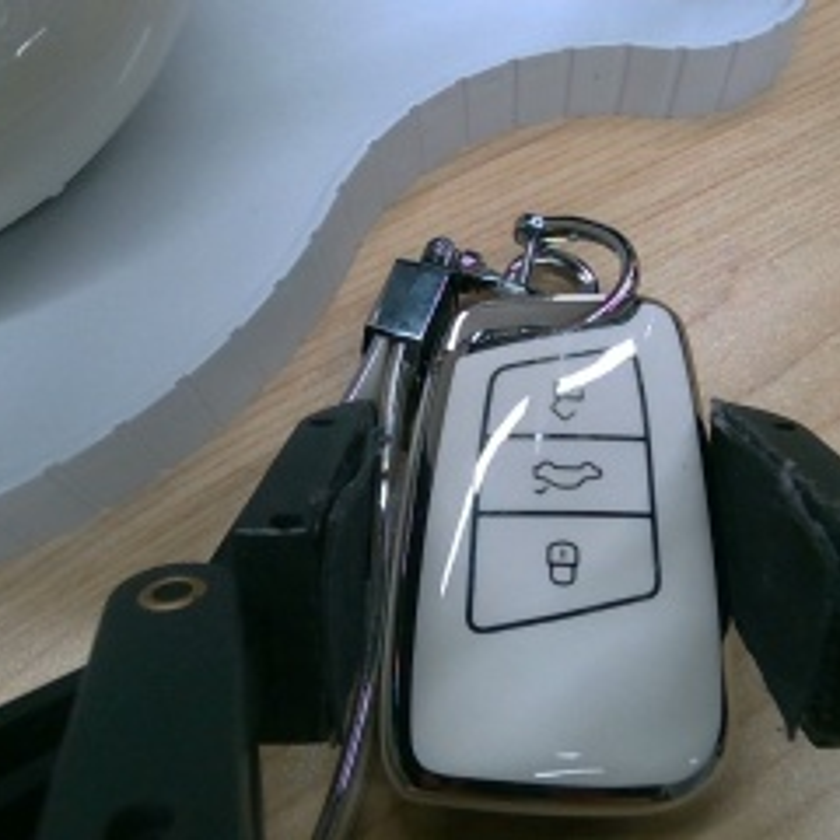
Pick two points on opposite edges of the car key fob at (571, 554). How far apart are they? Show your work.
Physical span ~ 3.5 cm
Edge pixels: (400, 554), (712, 554)
Span in pixels = 712 - 400 = 312 px
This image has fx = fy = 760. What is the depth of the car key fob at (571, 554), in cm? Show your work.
Distance = focal length * physical span / span in pixels = 760 * 3.5 / 312 = 8.5 cm
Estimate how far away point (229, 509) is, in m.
0.112
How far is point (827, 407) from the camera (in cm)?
11.9
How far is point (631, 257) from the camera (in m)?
0.118
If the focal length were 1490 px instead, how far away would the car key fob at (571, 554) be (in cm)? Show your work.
Distance = focal length * physical span / span in pixels = 1490 * 3.5 / 312 = 16.7 cm
